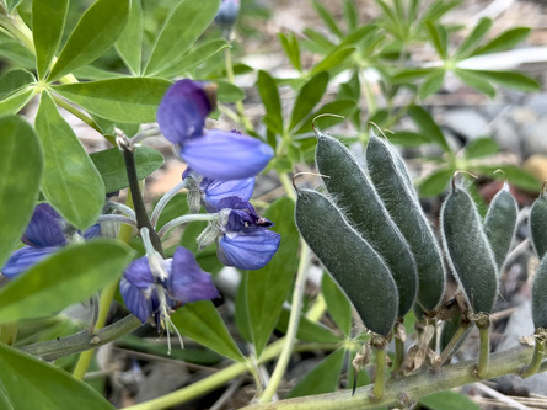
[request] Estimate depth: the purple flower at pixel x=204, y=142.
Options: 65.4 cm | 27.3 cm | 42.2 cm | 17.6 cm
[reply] 17.6 cm
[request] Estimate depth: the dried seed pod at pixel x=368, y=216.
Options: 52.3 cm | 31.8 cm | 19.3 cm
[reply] 19.3 cm
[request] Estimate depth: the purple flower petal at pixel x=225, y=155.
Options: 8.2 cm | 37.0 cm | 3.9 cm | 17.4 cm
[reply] 17.4 cm
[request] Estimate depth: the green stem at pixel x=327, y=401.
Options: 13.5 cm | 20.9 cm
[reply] 20.9 cm
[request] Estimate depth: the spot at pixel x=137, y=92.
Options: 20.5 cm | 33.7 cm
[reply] 20.5 cm
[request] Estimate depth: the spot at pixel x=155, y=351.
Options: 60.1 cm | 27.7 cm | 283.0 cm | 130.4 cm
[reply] 27.7 cm
